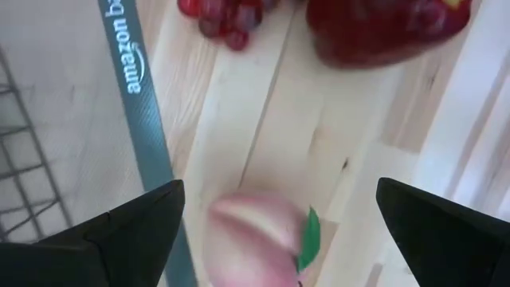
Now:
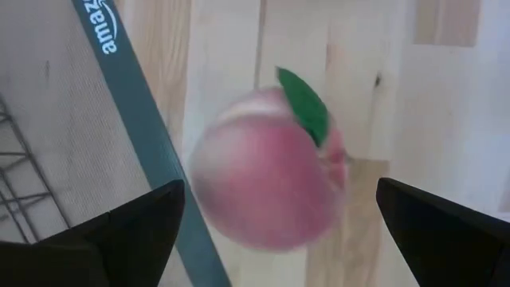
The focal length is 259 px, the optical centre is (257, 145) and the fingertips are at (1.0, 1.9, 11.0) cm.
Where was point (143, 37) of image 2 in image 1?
[166, 84]
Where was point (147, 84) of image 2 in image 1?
[162, 126]
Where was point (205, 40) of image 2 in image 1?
[219, 99]
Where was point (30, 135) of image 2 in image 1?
[48, 147]
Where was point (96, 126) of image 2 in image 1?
[110, 152]
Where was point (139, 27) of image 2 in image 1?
[164, 76]
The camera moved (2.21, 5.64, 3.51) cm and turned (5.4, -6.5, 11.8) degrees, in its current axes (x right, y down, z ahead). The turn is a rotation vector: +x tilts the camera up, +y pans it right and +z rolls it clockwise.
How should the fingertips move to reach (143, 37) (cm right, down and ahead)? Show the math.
In image 1: (166, 84)
Lens distortion: small
Without the rotation = (166, 84) rotated by (-5.4, 6.5, -11.8) degrees = (191, 127)
Shift in y = 127 - 37 = 90 px
Pixels from centre = 127 - 145 = -18 px
Depth = (focal length · move down - pixels from centre · move ahead) / shift = (259 · 5.64 - (-18) · 3.51) / 90 = (1460.76 - (-63.18)) / 90 = 1523.94 / 90 = 16.9 cm
Right of the camera ≈ -7.5 cm
Down from the camera ≈ -7.2 cm
Offset = (right, down, depth) - fingertips = (-7.5, -7.2, 16.9) - (1.0, 1.9, 11.0) = (-8.5, -9.1, 5.9) cm
Between the fingers? no
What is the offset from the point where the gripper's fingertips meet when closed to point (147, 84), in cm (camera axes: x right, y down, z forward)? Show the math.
In image 1: (162, 126)
Lens distortion: small
Without the rotation = (162, 126) rotated by (-5.4, 6.5, -11.8) degrees = (195, 167)
Shift in y = 167 - 84 = 83 px
Pixels from centre = 167 - 145 = 22 px
Depth = (focal length · move down - pixels from centre · move ahead) / shift = (259 · 5.64 - 22 · 3.51) / 83 = (1460.76 - 77.22) / 83 = 1383.54 / 83 = 16.7 cm
Right of the camera = (x - centre x) · depth / focal length = (147 - 257) · 16.7 / 259 = -7.1 cm
Down from the camera = (y - centre y) · depth / focal length = (84 - 145) · 16.7 / 259 = -3.9 cm
Offset = (right, down, depth) - fingertips = (-7.1, -3.9, 16.7) - (1.0, 1.9, 11.0) = (-8.1, -5.8, 5.7) cm
Between the fingers? no
